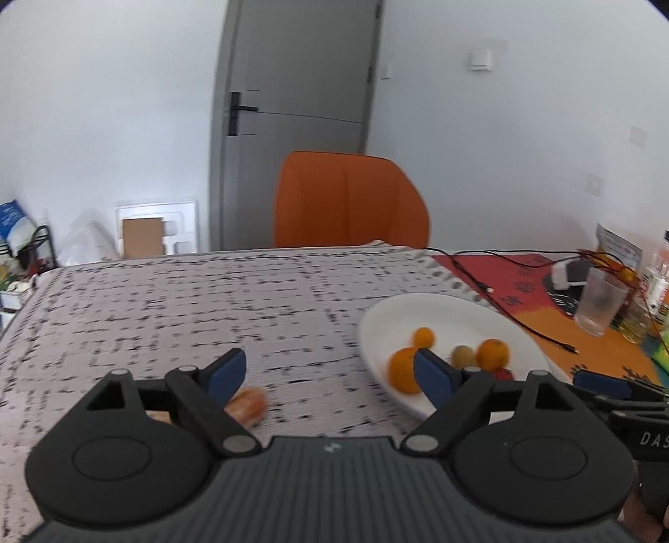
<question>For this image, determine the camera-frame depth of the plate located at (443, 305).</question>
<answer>35.9 centimeters</answer>
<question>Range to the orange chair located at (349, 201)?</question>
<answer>84.6 centimeters</answer>
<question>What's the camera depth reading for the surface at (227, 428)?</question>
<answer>6.4 centimeters</answer>
